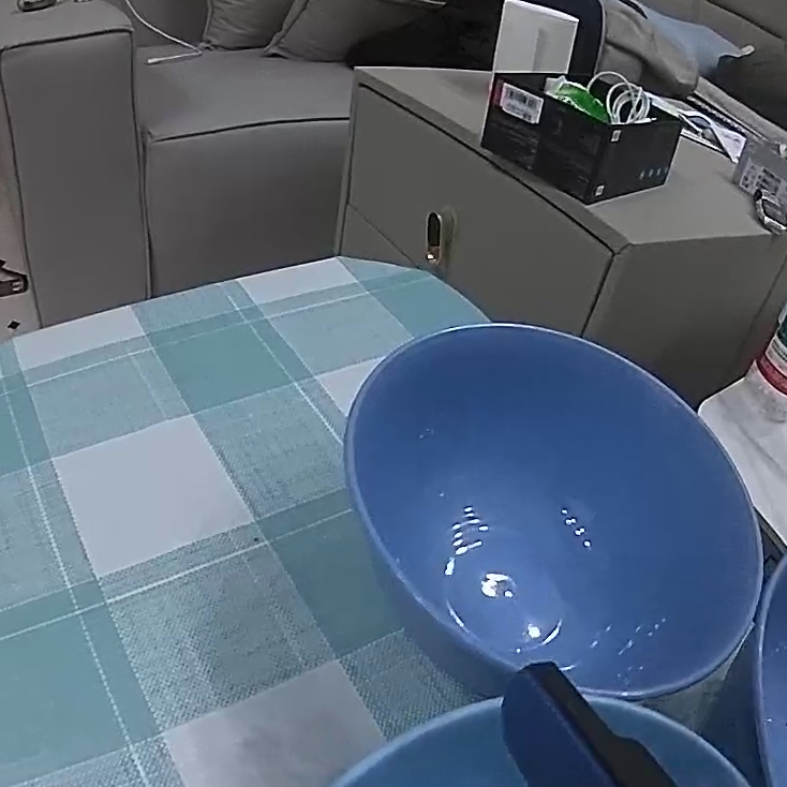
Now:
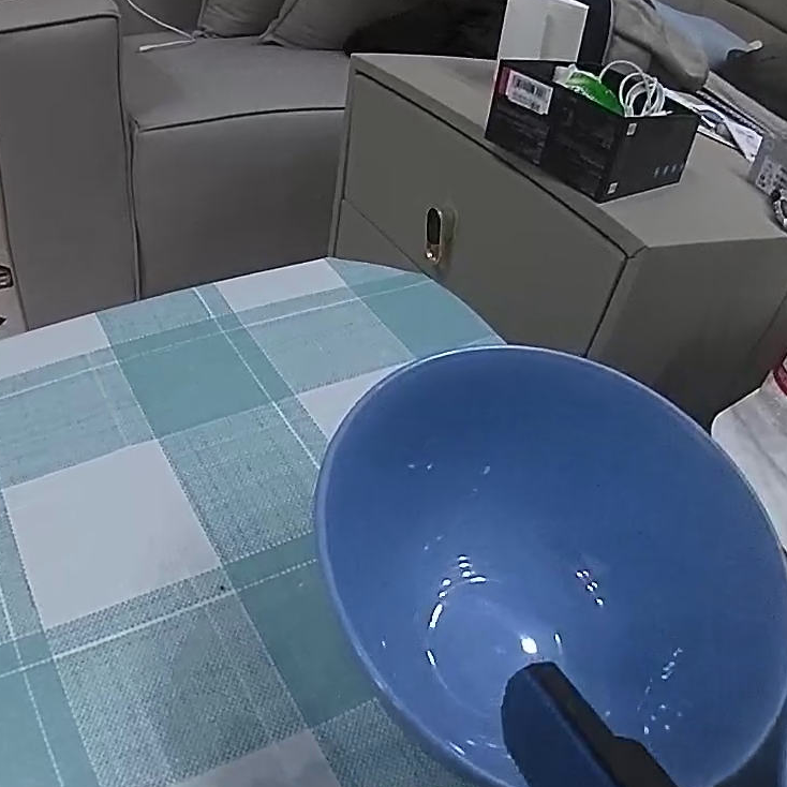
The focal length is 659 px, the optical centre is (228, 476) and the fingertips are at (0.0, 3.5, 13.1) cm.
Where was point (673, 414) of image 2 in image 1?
[657, 388]
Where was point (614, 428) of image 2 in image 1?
[598, 394]
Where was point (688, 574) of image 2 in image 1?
[667, 519]
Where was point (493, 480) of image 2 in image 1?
[494, 444]
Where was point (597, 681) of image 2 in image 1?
[593, 619]
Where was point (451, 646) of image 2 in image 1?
[465, 590]
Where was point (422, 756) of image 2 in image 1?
[443, 677]
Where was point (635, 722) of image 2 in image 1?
[626, 649]
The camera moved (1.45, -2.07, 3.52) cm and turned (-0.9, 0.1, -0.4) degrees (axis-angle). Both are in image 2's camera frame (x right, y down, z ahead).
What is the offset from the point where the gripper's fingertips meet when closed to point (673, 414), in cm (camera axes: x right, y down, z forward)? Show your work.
Same point in image 1: (657, 388)
Lens distortion: too large to triangulate
Depth by eye ≈ 20.9 cm
Right of the camera ≈ 17.0 cm
Down from the camera ≈ -2.4 cm
From the fingertips = (right, down, depth) - fingertips = (17.0, -2.4, 20.9) - (0.0, 3.5, 13.1) = (17.0, -5.9, 7.8) cm
Is that point where the fingertips would close? no
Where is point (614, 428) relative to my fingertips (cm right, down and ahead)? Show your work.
Same point in image 1: (598, 394)
Lens distortion: too large to triangulate
Depth by eye ≈ 22.3 cm
Right of the camera ≈ 14.9 cm
Down from the camera ≈ -1.8 cm
From the fingertips = (right, down, depth) - fingertips = (14.9, -1.8, 22.3) - (0.0, 3.5, 13.1) = (14.9, -5.3, 9.2) cm
Is that point where the fingertips would close? no
